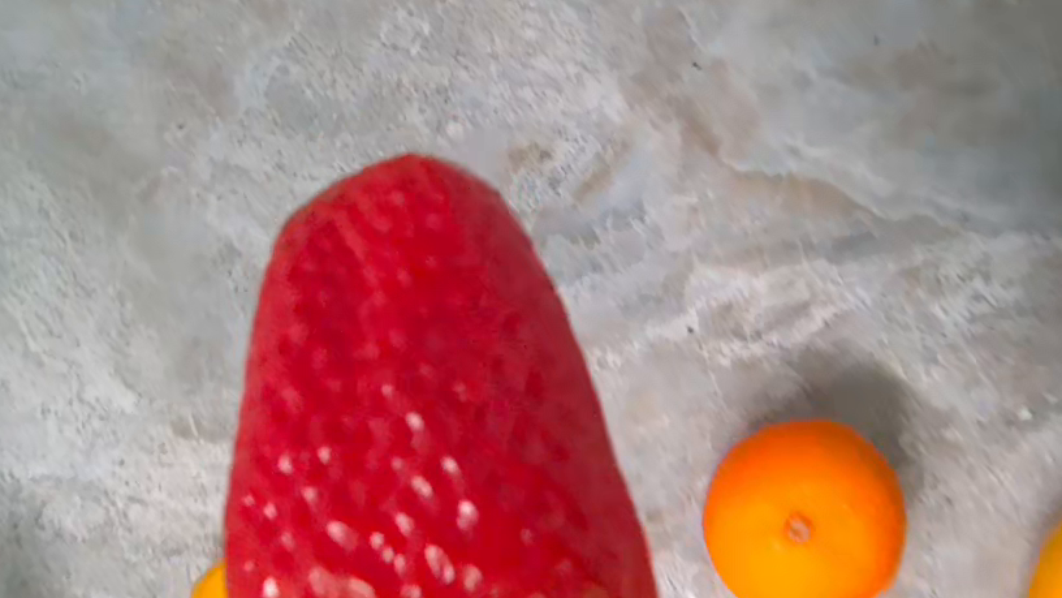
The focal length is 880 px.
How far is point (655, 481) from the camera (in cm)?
22.6
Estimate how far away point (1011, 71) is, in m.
0.209
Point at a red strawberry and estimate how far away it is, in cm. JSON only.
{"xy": [439, 508], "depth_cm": 7.2}
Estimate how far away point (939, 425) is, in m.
0.209
